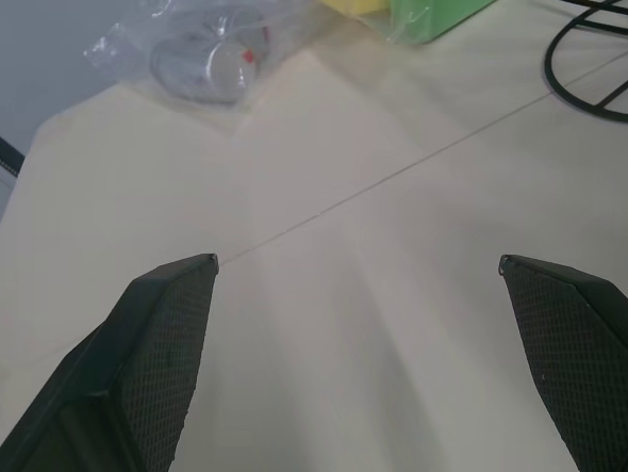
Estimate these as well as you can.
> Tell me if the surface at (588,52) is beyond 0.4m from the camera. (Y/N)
N
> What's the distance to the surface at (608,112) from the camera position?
22.4cm
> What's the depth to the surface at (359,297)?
21.6cm
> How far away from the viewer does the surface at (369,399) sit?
18.2cm
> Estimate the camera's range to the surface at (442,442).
16.0cm
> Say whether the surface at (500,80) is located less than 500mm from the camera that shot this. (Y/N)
Y
